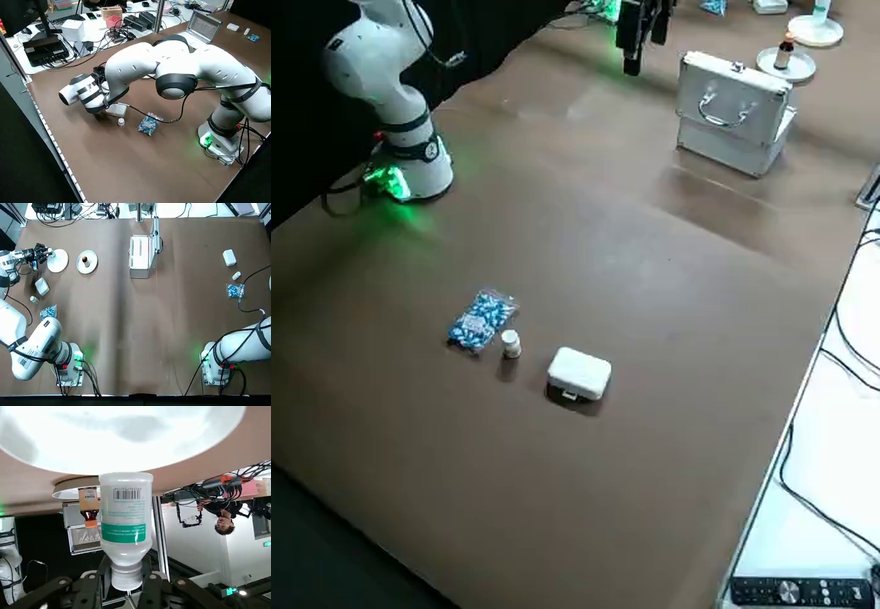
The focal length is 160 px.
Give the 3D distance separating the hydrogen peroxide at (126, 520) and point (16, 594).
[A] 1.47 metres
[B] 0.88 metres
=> A
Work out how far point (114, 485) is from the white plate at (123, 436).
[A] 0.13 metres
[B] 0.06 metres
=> B
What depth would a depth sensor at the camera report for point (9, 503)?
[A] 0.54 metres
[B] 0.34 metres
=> A
